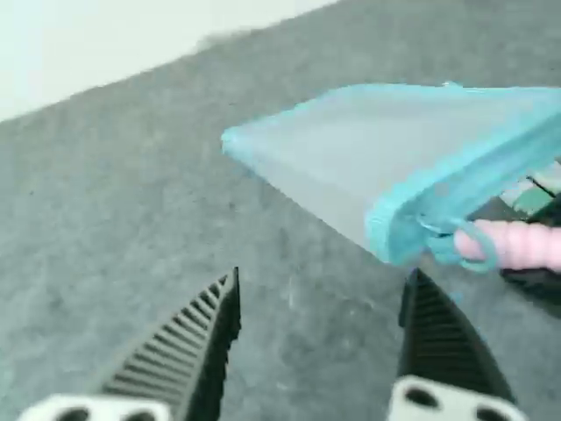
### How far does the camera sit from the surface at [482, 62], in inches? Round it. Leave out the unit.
14

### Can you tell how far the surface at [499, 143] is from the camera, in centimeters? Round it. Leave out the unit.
16

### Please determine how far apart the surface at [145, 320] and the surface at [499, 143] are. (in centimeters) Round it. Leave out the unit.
24

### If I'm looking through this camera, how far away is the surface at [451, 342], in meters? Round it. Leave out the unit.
0.09

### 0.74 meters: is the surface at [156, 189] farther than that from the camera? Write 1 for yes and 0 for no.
0

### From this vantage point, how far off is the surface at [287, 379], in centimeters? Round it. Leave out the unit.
24

